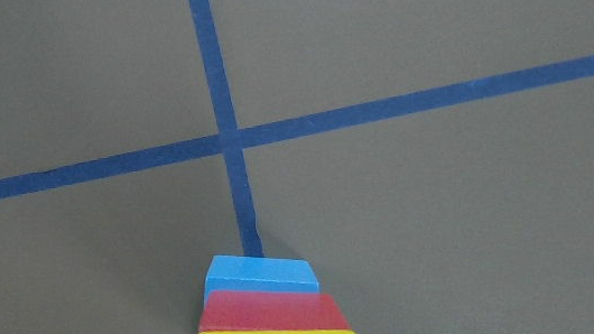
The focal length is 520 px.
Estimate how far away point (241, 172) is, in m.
0.266
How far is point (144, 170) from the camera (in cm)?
26.8
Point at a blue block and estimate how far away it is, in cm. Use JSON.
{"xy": [248, 274], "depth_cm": 22.9}
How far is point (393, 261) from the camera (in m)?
0.266
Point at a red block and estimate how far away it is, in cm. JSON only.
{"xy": [230, 311], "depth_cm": 18.7}
